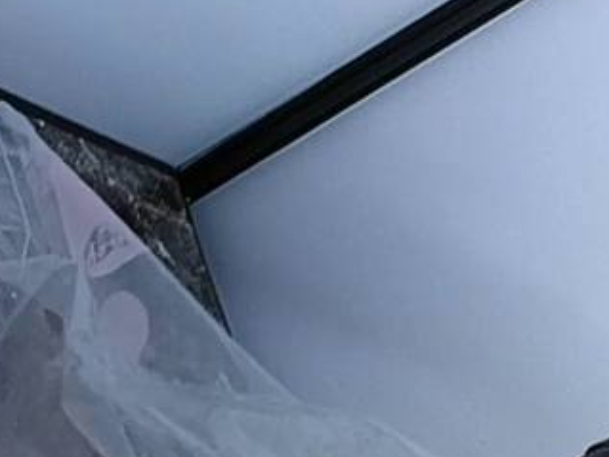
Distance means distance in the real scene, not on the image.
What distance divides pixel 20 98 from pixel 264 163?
0.288m

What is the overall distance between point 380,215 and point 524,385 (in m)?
0.215

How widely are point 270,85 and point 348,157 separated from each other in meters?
0.110

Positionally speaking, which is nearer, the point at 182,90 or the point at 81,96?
the point at 81,96

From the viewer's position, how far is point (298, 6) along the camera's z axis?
1.794 ft

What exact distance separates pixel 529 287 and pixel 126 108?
1.316 ft

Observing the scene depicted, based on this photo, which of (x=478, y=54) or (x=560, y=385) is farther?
(x=478, y=54)

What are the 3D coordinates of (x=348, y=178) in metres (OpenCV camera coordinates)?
(0.045, -0.050, 0.665)

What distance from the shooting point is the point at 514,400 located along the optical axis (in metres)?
0.559

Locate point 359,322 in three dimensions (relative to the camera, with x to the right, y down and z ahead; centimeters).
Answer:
(5.4, 9.1, 63.4)

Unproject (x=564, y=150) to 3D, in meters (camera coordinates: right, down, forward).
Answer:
(0.245, -0.070, 0.582)

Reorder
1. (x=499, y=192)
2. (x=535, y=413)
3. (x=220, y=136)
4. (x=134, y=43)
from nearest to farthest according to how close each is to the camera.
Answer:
(x=134, y=43) → (x=535, y=413) → (x=499, y=192) → (x=220, y=136)

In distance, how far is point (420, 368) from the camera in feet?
1.971

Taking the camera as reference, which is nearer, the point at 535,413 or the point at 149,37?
the point at 149,37

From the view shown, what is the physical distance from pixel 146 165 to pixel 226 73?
0.381 feet

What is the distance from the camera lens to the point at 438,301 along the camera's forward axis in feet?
1.986

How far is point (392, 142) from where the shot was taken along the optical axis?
25.70 inches

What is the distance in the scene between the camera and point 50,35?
45.7 centimetres

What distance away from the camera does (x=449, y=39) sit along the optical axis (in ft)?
2.063

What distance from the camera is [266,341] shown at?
26.48 inches

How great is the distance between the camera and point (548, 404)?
1.790 ft

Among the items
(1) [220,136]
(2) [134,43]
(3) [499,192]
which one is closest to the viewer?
(2) [134,43]

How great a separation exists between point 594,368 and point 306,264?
11.82 inches
